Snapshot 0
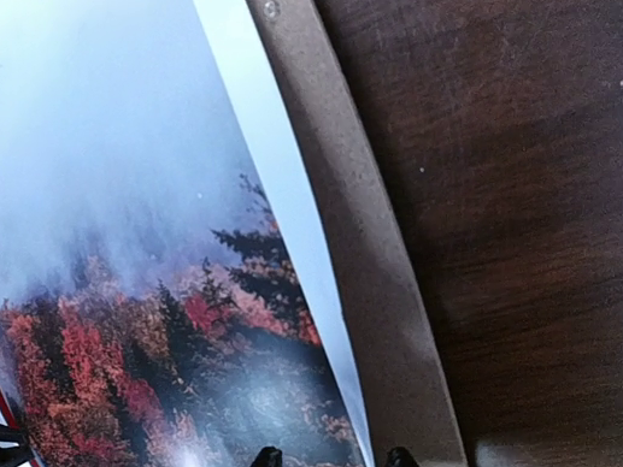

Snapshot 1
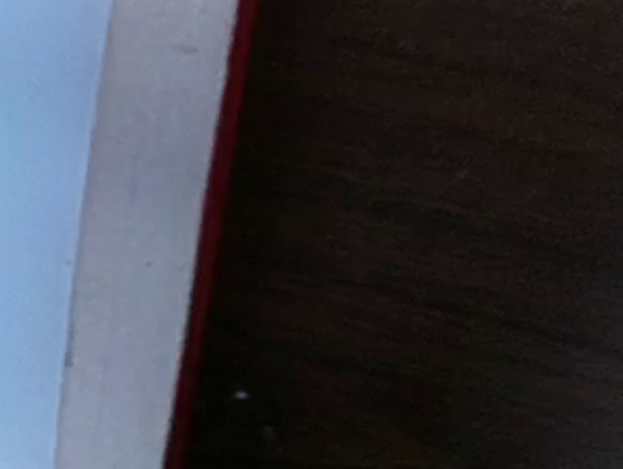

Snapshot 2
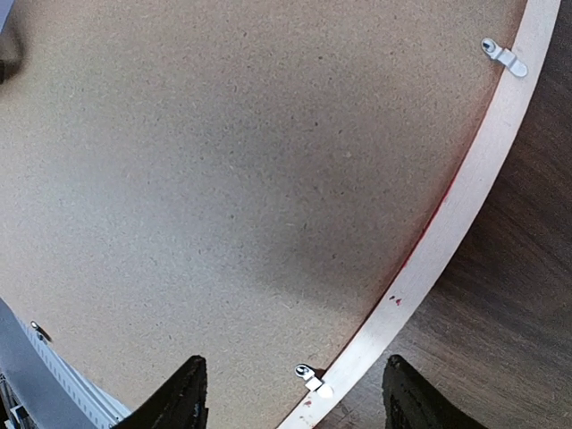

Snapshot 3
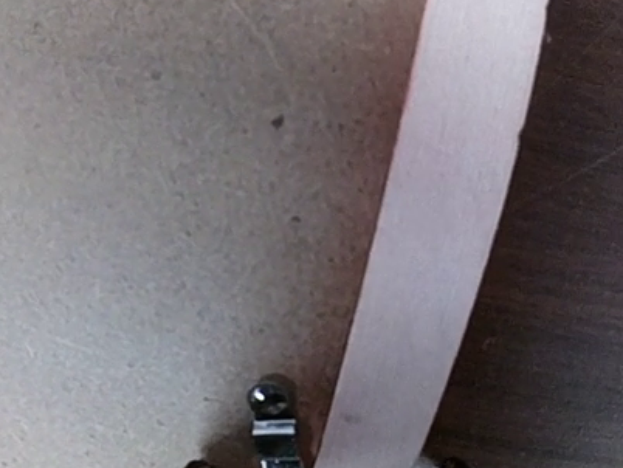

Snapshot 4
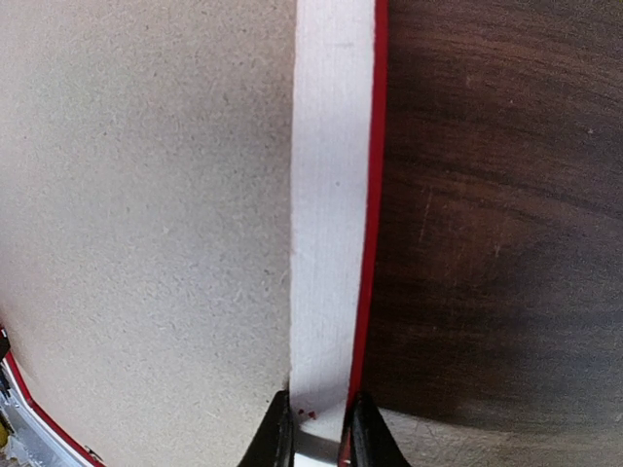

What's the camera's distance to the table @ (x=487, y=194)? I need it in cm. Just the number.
7.0
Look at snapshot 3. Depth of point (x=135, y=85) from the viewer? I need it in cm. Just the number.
8.5
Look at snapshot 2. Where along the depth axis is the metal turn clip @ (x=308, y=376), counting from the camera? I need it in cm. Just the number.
15.7
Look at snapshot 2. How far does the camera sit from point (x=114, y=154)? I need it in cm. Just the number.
20.1
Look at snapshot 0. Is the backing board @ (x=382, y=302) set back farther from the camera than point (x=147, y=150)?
no
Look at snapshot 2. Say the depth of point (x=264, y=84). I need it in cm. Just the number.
15.8
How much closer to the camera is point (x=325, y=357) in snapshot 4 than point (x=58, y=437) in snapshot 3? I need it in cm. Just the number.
2.8
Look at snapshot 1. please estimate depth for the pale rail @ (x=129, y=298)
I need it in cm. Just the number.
10.3
